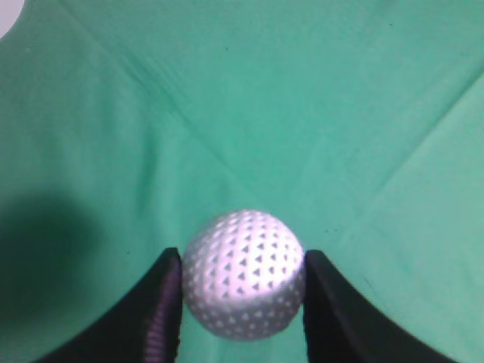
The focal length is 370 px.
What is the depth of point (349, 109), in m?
0.29
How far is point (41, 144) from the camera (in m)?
0.30
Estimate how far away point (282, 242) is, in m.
0.11
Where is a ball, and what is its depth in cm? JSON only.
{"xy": [243, 265], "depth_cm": 10.5}
